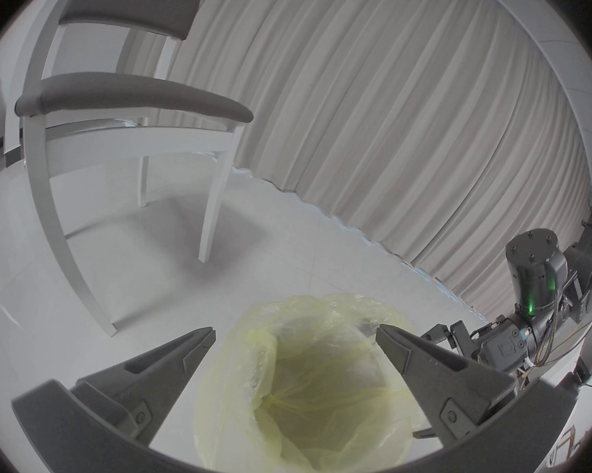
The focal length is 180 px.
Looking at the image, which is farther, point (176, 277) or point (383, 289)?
point (383, 289)

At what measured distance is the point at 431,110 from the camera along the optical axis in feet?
2.789

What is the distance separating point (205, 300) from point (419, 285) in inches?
58.49

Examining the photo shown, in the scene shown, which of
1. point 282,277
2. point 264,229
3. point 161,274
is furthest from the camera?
point 264,229

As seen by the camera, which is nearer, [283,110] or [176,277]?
[176,277]

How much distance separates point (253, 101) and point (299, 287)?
1.241 meters

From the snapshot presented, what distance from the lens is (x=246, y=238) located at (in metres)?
0.710

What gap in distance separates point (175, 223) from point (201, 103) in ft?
1.718

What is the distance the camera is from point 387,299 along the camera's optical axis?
85.3 centimetres

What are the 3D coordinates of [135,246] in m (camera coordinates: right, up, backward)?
(-0.494, -0.028, -0.423)

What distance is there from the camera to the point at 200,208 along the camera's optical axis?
71.7cm

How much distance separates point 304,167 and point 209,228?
99.8 centimetres

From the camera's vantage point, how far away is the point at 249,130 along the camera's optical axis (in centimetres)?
112.2

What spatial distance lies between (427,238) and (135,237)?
1760 mm

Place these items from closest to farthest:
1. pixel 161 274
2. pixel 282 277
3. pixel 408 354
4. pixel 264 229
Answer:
pixel 408 354 → pixel 161 274 → pixel 282 277 → pixel 264 229

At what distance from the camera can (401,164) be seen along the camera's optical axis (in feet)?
3.550

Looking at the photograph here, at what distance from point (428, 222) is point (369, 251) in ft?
1.866

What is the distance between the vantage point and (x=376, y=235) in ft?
4.408

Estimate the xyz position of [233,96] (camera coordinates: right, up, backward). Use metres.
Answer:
(-0.440, 1.016, -1.029)

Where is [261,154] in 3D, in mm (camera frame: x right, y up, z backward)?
(-251, 608, -1223)

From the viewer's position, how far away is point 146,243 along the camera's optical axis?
453 millimetres

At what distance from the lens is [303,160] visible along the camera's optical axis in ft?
3.980

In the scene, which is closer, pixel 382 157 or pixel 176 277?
pixel 176 277
